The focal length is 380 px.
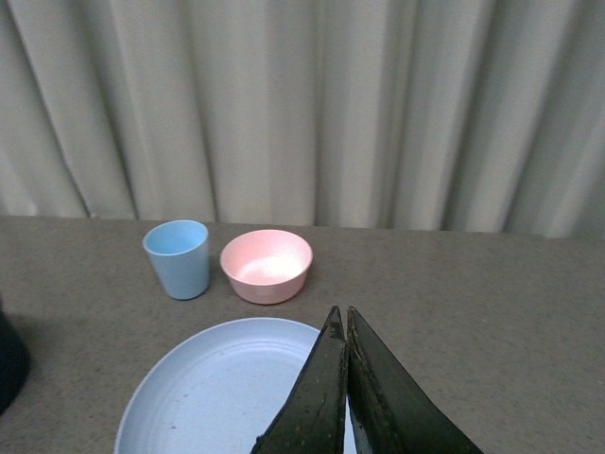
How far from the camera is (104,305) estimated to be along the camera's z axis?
0.491 metres

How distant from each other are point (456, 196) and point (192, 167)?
1.453ft

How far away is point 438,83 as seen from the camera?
529mm

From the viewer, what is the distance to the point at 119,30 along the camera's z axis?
1.570 feet

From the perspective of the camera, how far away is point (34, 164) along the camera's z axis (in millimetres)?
614

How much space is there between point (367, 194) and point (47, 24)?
1.638 feet

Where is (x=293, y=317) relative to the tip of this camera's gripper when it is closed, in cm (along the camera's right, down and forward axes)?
(-2.0, 8.4, 37.0)

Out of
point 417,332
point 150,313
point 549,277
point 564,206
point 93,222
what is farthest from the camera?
point 93,222

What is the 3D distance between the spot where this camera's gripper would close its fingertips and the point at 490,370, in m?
0.379

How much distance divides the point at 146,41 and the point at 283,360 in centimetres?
43.7

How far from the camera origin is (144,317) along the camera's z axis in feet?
1.550

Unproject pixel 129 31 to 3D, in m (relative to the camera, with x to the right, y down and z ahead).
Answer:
(-0.224, -0.257, 0.479)

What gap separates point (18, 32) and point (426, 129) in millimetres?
591

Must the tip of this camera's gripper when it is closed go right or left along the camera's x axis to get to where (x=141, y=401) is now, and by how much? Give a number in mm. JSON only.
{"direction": "left", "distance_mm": 156}

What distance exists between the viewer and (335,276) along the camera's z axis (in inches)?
21.12

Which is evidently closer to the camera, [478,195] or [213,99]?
[213,99]

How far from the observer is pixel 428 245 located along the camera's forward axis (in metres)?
0.605

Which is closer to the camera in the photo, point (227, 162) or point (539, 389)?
point (539, 389)

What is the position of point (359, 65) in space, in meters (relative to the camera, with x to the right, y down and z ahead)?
(0.078, -0.227, 0.514)

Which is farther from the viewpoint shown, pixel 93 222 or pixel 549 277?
pixel 93 222

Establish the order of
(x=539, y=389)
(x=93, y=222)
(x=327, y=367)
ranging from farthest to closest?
(x=93, y=222), (x=539, y=389), (x=327, y=367)

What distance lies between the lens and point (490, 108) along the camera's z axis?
0.558 metres

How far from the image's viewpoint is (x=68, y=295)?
19.92 inches

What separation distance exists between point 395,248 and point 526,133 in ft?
0.827

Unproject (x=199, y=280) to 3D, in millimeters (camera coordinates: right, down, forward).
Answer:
(-132, 63, 484)

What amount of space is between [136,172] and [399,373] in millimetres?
642

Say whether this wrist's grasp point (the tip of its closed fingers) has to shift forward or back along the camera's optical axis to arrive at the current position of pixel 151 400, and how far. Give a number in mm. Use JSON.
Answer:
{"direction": "forward", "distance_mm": 251}
